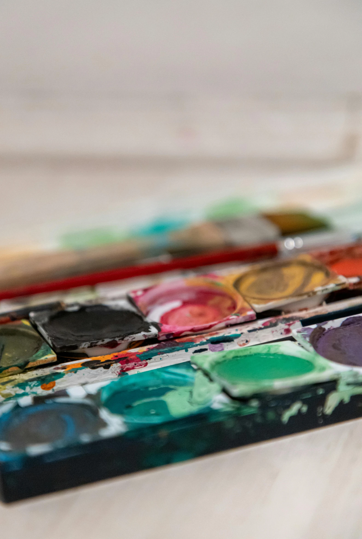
length estimate for the pink paint pan at <192, 305> = 31 millimeters
the pink paint pan at <192, 305> depth estimate = 250 millimeters
